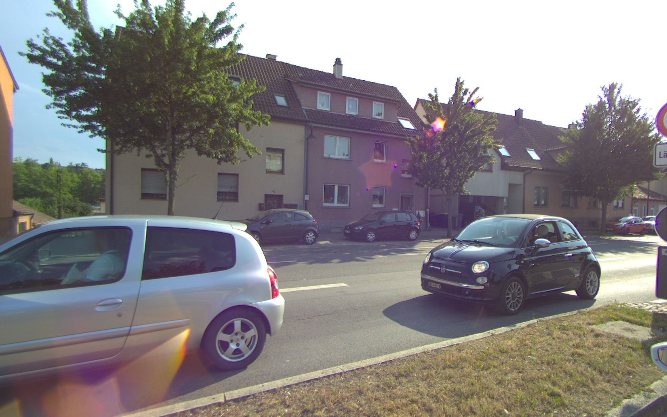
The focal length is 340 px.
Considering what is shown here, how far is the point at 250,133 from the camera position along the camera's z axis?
58.2 feet

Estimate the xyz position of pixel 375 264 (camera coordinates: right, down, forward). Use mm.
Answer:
(1079, 1418, 9466)

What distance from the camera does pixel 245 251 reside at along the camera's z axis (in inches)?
134

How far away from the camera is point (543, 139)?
3193 centimetres

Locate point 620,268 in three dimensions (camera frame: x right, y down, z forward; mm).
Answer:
(8004, 1561, 9609)

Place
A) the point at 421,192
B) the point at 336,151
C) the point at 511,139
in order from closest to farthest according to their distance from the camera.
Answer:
the point at 336,151 → the point at 421,192 → the point at 511,139

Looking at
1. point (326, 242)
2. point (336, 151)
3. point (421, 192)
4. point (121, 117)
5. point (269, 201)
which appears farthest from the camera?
point (421, 192)

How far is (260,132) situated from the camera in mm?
17979

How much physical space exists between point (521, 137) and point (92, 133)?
103 ft

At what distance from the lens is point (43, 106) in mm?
10571

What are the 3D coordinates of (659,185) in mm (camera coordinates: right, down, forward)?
(40625, -3091, 42995)

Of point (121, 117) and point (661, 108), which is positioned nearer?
point (661, 108)

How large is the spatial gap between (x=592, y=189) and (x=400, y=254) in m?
23.7

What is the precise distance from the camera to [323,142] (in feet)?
65.7

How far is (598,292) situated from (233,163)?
50.5 feet

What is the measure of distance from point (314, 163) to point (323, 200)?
2.19 m

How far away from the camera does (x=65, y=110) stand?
11033 millimetres

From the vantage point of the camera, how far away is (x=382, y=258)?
10.9m

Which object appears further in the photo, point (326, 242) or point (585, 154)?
point (585, 154)

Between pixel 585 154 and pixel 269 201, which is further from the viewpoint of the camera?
pixel 585 154

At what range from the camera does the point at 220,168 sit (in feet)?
56.1

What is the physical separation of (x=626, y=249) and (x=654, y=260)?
4.20 m

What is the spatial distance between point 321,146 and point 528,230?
48.3 feet
